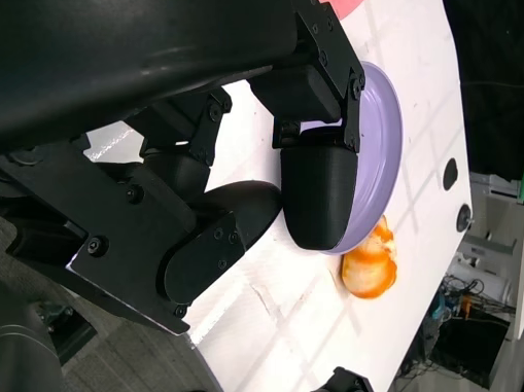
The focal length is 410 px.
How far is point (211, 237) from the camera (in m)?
0.095
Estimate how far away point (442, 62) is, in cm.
59.5
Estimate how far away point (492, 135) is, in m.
0.961
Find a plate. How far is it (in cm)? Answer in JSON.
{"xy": [381, 130], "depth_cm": 47.2}
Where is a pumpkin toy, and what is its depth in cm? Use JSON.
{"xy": [370, 263], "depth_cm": 45.5}
